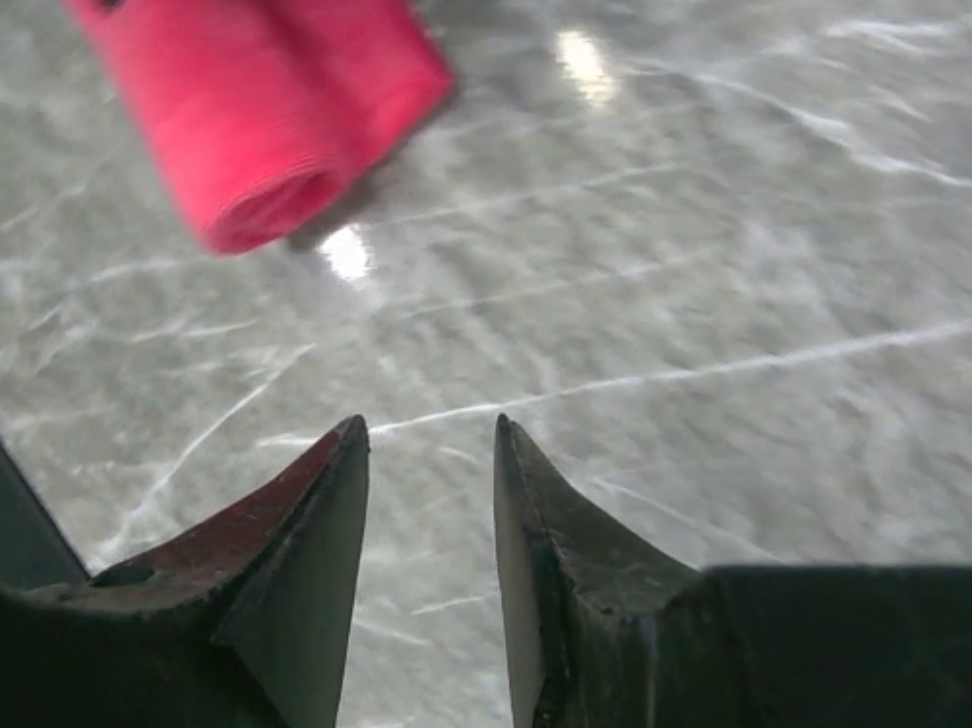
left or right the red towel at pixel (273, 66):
Left
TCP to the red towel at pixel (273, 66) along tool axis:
14.5 centimetres
